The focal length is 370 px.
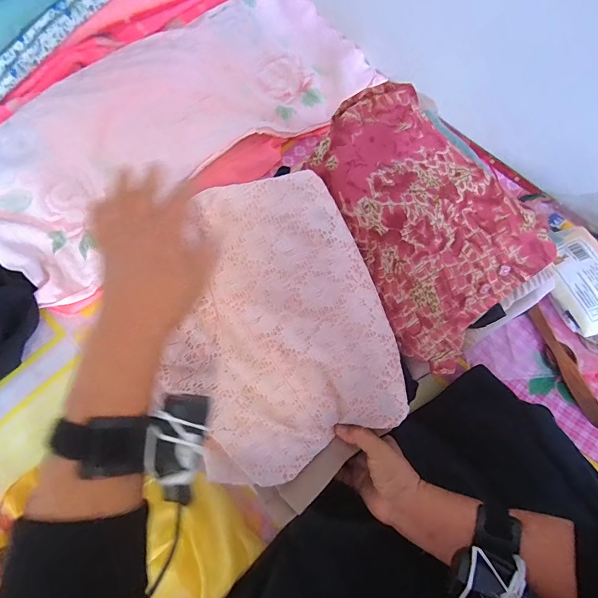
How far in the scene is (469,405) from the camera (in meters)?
0.448

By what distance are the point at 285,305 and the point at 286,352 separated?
4.8 centimetres

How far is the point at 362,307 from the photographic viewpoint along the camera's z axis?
0.366 metres

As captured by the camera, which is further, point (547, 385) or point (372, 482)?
point (547, 385)

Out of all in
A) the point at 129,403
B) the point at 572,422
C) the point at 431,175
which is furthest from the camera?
the point at 572,422

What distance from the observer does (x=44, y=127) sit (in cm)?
53.9

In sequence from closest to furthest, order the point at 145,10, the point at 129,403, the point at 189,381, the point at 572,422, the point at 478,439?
the point at 129,403
the point at 189,381
the point at 478,439
the point at 572,422
the point at 145,10

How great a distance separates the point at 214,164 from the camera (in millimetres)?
541

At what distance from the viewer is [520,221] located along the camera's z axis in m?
0.381

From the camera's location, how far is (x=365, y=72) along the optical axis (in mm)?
660

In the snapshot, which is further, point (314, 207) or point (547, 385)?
point (547, 385)

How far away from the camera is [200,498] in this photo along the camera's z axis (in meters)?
0.444

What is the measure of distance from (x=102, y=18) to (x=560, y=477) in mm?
901

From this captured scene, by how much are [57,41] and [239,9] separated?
305 mm

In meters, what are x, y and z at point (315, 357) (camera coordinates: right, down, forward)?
(0.016, 0.058, 0.362)

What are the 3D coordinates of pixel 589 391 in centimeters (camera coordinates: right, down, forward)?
(39.1, 12.4, 49.5)

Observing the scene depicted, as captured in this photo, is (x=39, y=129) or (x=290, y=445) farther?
(x=39, y=129)

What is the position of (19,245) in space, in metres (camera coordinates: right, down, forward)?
(-0.383, -0.074, 0.504)

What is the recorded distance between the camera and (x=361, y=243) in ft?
1.329

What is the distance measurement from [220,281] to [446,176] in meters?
0.268

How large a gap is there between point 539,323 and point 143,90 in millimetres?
697

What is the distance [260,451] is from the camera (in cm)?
35.0

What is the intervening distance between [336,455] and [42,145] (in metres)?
0.581
